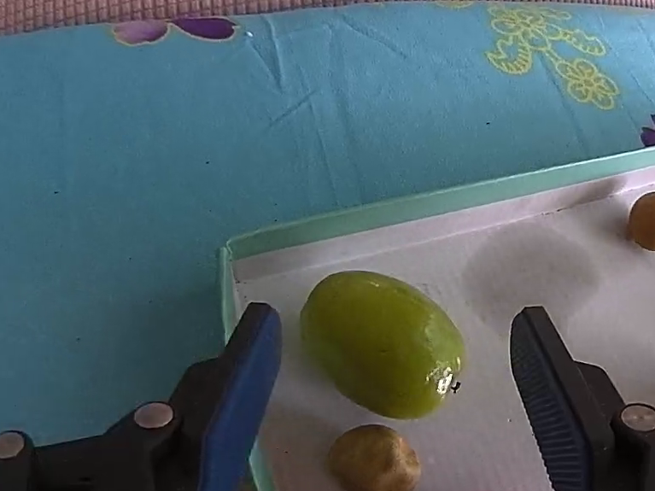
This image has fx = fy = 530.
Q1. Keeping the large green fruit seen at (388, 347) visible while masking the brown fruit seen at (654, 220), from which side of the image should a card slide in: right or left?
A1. right

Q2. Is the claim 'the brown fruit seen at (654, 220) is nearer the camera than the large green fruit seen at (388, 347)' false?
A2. yes

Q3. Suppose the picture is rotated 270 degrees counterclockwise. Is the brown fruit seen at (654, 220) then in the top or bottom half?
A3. bottom

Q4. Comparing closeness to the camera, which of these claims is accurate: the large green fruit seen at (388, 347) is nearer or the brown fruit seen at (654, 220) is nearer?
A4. the large green fruit is nearer

